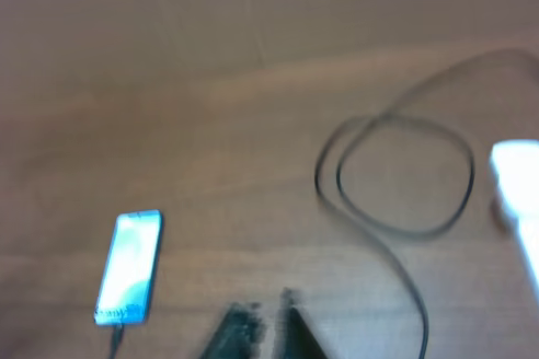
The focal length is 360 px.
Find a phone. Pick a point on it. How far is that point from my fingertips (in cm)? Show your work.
Where the fingertips would meet: at (270, 325), depth ≈ 9.5 cm
Phone: at (132, 263), depth ≈ 49.3 cm
Ahead = object depth - fingertip depth = 49.3 - 9.5 = 39.8 cm
Right of the fingertips ≈ -19.2 cm
Down from the fingertips ≈ 6.1 cm
Straight-line distance = √(ahead² + right² + down²) = √(39.8² + (-19.2)² + 6.1²) = 44.6 cm
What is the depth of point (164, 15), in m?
0.61
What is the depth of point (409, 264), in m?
0.41
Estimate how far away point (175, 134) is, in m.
0.62
